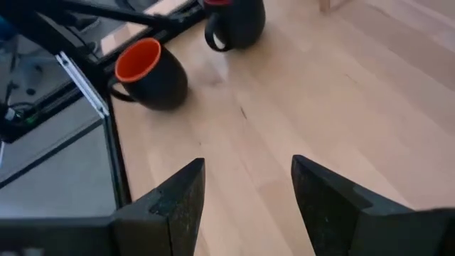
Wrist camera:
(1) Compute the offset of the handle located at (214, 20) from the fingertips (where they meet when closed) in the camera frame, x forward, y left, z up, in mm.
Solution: (266, 32, 196)
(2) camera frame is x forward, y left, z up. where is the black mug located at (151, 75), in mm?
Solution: (347, 116, 80)
